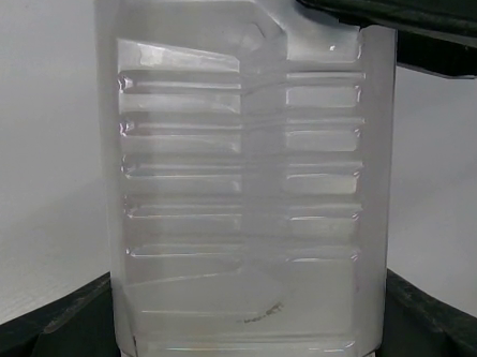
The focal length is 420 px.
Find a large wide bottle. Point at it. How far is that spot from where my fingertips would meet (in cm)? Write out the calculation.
Where the fingertips would meet: pixel (254, 273), depth ≈ 14.9 cm
Large wide bottle: pixel (244, 101), depth ≈ 10.4 cm
Ahead = object depth − fingertip depth = 10.4 − 14.9 = -4.5 cm
Right of the fingertips ≈ -0.1 cm
Down from the fingertips ≈ -4.8 cm
Distance = √(ahead² + right² + down²) = √((-4.5)² + (-0.1)² + (-4.8)²) = 6.6 cm
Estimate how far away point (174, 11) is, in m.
0.10
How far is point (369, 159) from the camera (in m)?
0.11
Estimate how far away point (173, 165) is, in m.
0.11
